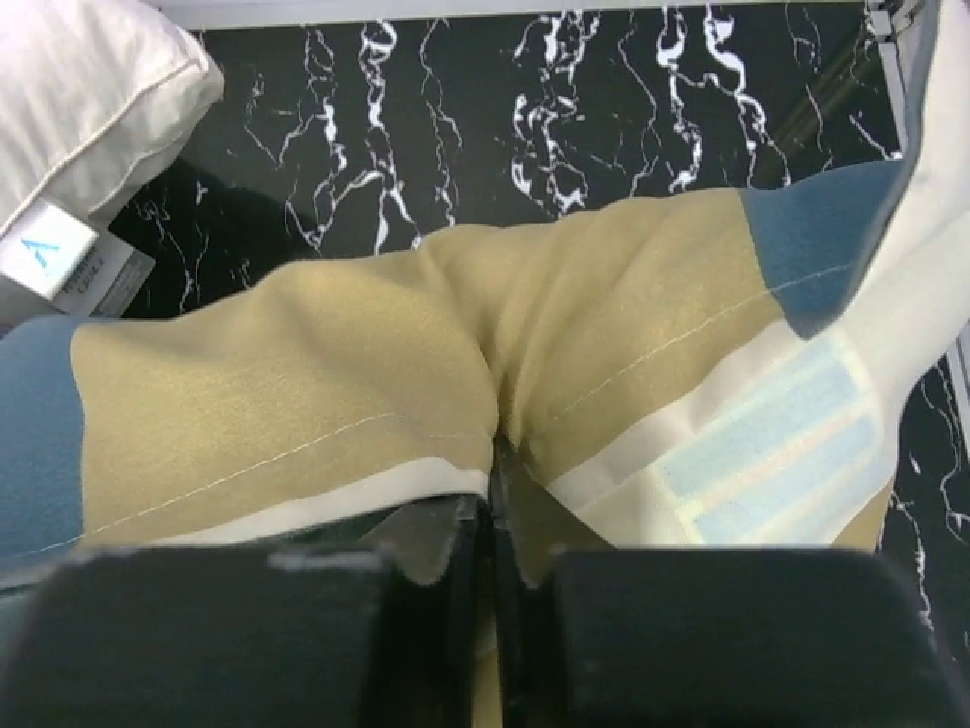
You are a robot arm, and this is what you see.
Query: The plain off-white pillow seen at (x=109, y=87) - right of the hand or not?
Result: No.
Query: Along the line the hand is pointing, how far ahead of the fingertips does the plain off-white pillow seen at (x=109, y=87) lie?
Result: Estimated 8.2 inches.
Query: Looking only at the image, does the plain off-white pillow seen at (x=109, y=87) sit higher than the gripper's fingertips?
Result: Yes.
